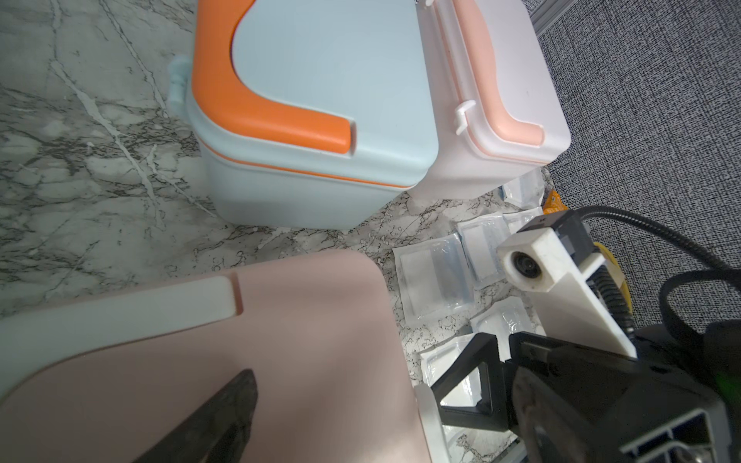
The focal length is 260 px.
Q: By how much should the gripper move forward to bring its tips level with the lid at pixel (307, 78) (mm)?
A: 100
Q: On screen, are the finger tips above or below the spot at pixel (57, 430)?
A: above
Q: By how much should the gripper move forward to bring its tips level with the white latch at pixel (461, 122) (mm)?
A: 207
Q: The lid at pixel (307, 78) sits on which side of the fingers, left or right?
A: left
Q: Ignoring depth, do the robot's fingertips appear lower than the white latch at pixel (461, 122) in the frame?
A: yes
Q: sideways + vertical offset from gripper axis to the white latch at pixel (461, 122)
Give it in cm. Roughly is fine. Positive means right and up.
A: (8, 7)
